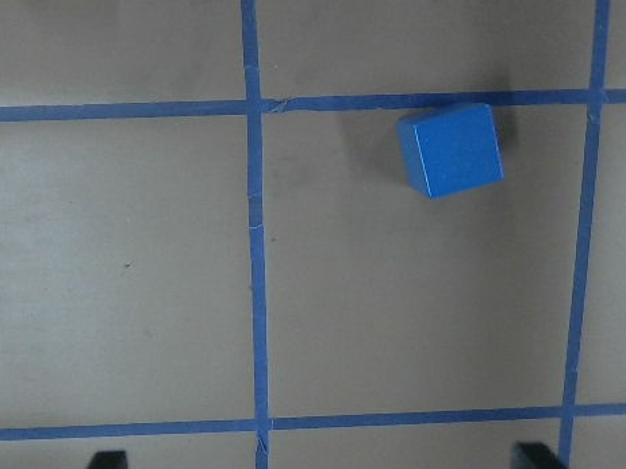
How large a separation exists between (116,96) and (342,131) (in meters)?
0.156

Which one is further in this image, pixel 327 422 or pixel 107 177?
pixel 327 422

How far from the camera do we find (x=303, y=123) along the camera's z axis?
43.5 cm

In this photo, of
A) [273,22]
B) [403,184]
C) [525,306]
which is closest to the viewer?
[273,22]

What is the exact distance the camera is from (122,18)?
408 mm

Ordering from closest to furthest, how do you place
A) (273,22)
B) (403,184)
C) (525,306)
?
(273,22), (403,184), (525,306)

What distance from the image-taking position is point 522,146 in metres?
0.454

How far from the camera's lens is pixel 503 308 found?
48.0cm

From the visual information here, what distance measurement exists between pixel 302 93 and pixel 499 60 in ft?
0.448

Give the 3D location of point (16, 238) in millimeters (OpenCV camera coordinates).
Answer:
(-209, 3, 432)

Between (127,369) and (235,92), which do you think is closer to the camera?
(235,92)

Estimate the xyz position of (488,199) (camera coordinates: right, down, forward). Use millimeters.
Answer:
(125, -25, 460)

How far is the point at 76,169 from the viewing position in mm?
426

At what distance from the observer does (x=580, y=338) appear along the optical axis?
491 millimetres

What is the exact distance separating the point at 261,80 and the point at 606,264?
0.286 metres

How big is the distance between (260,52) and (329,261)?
0.507 ft

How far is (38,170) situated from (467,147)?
0.941 feet

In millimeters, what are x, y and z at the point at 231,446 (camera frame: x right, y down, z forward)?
(-63, 164, 483)

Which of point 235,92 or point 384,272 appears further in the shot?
point 384,272

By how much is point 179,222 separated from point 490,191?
22.3 cm

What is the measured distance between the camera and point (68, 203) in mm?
431

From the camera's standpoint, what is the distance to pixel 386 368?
1.579 feet

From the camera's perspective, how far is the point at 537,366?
0.493m
